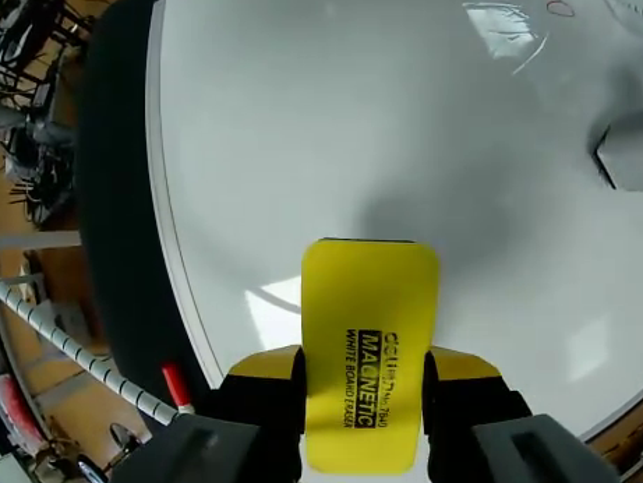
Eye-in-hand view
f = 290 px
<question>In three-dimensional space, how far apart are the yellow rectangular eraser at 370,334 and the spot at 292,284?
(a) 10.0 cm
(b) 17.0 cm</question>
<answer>a</answer>
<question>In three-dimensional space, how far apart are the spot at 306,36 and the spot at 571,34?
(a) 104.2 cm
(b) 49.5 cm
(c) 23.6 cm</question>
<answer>c</answer>
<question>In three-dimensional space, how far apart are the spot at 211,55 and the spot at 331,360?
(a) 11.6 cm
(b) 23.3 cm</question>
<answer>b</answer>
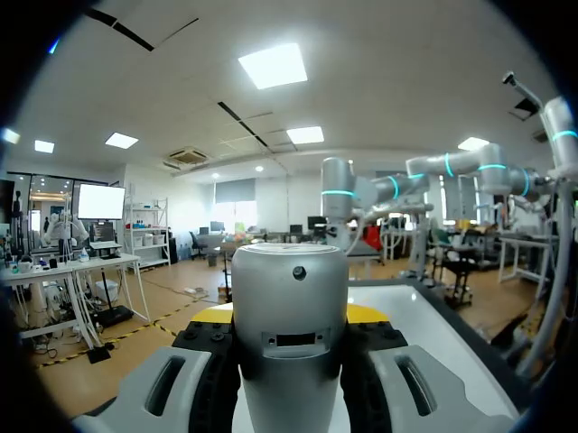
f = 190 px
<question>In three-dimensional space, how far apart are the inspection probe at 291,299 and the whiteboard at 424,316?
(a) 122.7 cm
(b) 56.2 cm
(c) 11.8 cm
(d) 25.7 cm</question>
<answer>b</answer>
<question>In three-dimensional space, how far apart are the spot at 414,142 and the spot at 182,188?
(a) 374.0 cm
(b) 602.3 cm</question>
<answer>b</answer>
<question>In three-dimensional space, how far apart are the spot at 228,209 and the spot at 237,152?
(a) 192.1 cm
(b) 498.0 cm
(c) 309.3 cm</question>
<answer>a</answer>
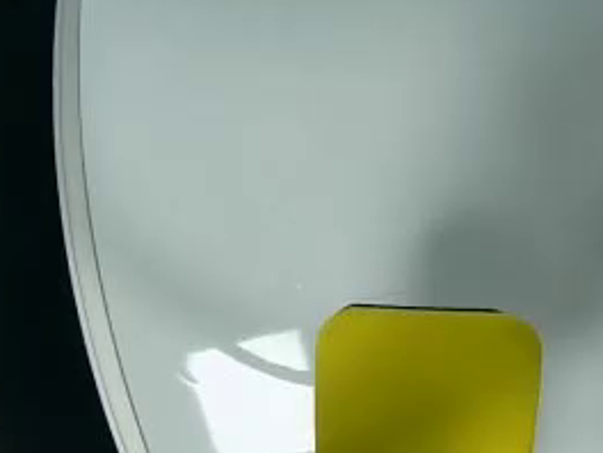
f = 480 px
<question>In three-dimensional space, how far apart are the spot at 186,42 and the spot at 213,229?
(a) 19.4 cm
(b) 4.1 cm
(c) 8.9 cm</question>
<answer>c</answer>
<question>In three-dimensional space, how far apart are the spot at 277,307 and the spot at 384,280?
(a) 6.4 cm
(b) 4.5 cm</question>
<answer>b</answer>
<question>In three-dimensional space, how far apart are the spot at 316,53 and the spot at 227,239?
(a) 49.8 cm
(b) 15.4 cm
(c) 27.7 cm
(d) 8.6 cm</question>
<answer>d</answer>
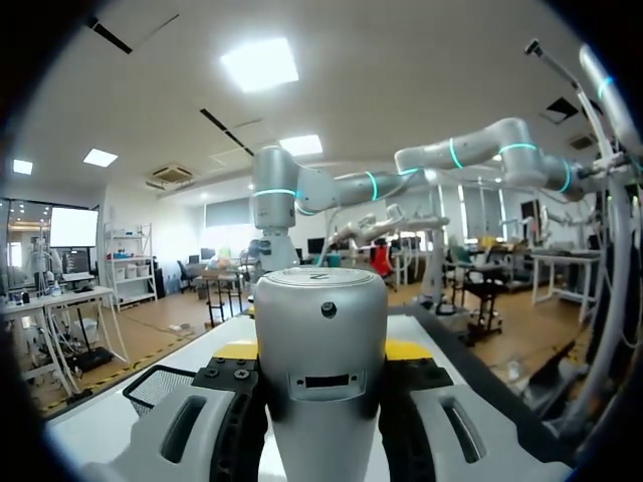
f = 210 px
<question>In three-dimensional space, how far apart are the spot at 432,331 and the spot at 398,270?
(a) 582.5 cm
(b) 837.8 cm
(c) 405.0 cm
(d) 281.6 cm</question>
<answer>c</answer>
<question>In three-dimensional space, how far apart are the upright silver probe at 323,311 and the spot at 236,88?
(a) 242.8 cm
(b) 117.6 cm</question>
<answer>a</answer>
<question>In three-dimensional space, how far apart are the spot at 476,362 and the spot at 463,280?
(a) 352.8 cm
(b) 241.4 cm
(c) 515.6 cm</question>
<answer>b</answer>
